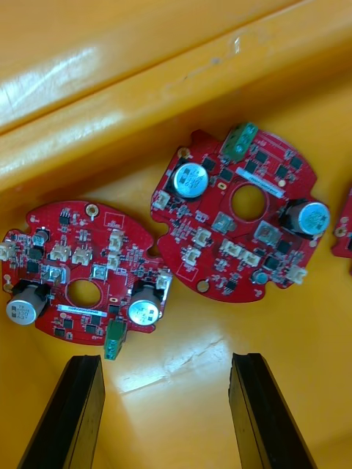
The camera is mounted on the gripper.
Operator: Determine whether the circuit board at (204,242) is narrower than 5 inches.
Robot: yes
Operator: Let me check the distance from the circuit board at (204,242) to the yellow bin at (108,101). A rough figure will do.
Robot: 3 inches
Operator: How far from the camera would you say the circuit board at (204,242) is? A rough figure will do.
Robot: 6 inches
